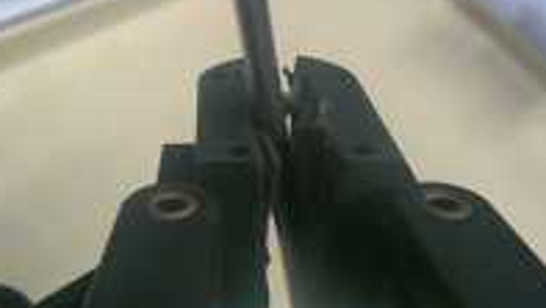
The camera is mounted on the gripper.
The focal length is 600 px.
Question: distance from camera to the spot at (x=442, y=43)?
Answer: I'd estimate 34.4cm.

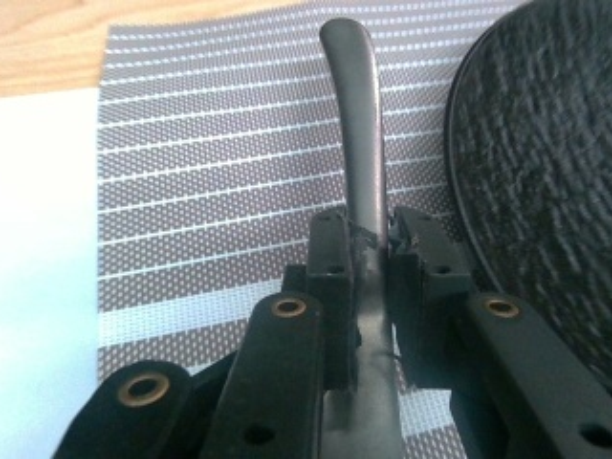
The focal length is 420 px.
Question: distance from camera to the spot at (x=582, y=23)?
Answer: I'd estimate 17.3cm.

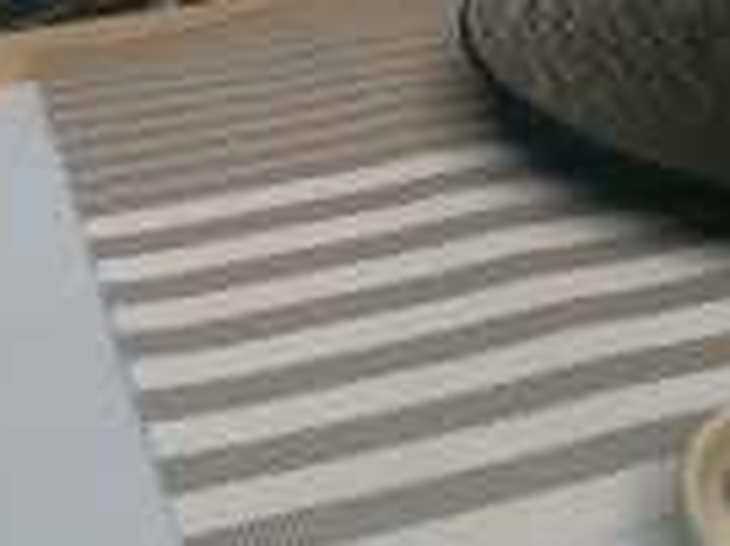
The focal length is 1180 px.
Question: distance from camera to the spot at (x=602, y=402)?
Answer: I'd estimate 25.3cm.

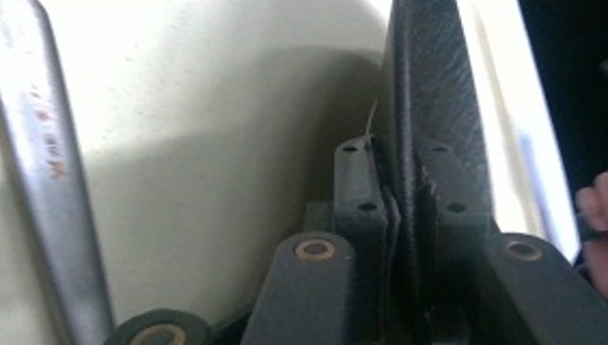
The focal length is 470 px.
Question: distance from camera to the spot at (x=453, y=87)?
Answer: I'd estimate 20.6cm.

